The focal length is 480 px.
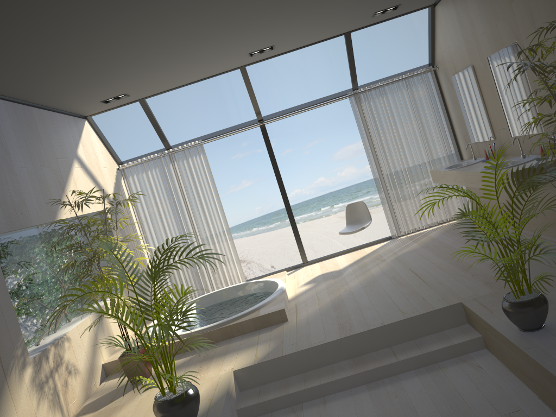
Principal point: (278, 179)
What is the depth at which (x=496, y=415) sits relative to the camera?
264 cm

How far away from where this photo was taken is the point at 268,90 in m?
16.9

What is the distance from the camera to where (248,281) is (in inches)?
239

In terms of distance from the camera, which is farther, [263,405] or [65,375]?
[65,375]

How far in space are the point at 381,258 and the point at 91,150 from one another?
3773 millimetres

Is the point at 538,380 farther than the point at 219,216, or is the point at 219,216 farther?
the point at 219,216

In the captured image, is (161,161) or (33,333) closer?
(33,333)

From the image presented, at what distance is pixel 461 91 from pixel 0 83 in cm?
492

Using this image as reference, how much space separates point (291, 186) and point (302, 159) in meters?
1.01

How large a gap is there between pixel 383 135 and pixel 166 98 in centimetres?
1135

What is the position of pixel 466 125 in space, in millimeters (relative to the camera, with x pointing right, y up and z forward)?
(2393, 686, 6114)

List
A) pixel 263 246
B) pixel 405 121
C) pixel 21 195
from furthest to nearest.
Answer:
pixel 263 246 > pixel 405 121 > pixel 21 195

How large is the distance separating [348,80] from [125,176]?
1143cm

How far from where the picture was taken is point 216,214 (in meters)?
6.62

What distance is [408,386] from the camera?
3.21 meters

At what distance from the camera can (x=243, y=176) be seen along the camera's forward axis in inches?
663

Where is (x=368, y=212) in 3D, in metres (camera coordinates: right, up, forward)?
(1.18, -0.42, 6.23)

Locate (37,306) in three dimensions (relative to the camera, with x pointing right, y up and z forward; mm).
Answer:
(-1970, -1040, 3941)

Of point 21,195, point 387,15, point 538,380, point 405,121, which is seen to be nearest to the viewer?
point 538,380

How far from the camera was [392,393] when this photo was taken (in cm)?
319

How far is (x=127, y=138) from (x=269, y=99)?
16.4ft

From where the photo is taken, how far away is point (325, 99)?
663 centimetres

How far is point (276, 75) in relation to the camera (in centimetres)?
1688
